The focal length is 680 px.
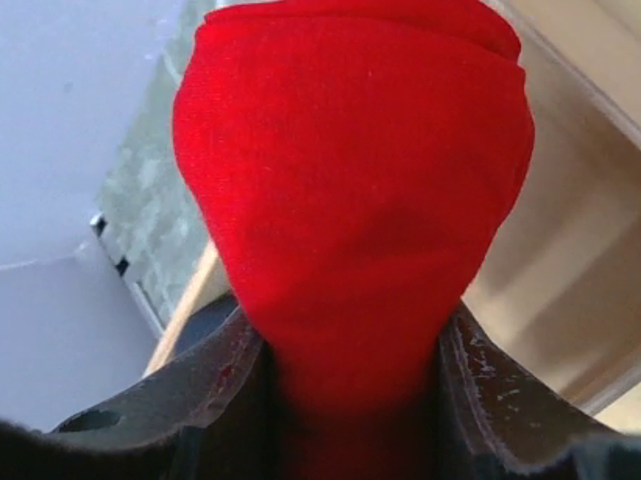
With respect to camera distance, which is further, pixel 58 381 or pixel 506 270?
pixel 58 381

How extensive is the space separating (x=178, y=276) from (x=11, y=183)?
0.315 feet

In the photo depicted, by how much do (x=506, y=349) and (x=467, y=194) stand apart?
11.7cm

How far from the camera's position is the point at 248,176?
107mm

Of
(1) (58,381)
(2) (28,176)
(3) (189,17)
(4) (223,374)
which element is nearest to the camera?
(4) (223,374)

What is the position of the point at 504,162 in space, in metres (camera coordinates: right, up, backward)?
(0.031, 0.013, -0.109)

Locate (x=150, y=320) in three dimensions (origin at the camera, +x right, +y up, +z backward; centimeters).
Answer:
(-10.0, -4.7, -41.7)

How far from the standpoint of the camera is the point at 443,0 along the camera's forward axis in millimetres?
107

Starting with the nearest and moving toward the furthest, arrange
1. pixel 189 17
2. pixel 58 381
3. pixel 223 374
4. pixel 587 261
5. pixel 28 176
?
pixel 223 374 < pixel 587 261 < pixel 189 17 < pixel 28 176 < pixel 58 381

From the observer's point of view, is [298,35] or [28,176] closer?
[298,35]

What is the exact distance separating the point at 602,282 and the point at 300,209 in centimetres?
11.3

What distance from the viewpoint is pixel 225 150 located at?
0.11m

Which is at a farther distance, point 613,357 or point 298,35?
point 613,357

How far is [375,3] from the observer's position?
0.11m

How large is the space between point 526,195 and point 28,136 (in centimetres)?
24.2

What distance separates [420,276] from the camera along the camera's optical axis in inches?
4.27

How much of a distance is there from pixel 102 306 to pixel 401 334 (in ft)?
1.17

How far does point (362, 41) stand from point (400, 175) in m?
0.02

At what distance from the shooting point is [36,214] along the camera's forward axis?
1.273 feet

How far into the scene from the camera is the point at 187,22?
293 millimetres

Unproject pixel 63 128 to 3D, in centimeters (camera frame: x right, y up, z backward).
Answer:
(-12.1, 5.4, -33.4)

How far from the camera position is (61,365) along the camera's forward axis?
15.76 inches

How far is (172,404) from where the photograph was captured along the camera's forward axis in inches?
3.29
